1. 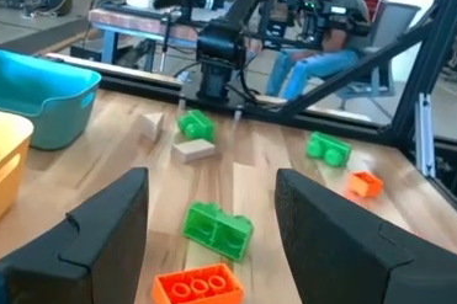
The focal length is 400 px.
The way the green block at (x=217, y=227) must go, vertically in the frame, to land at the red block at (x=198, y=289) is down.
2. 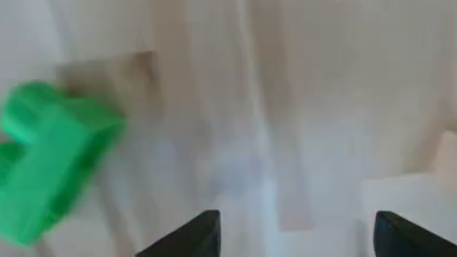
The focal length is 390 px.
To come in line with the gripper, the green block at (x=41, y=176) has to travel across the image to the right.
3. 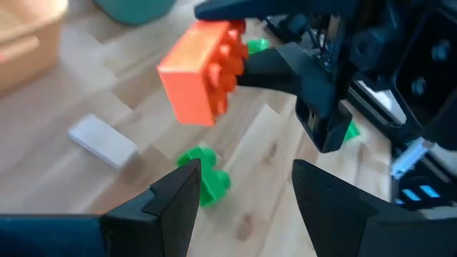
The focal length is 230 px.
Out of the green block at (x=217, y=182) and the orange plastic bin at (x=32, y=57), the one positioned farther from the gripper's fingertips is the orange plastic bin.
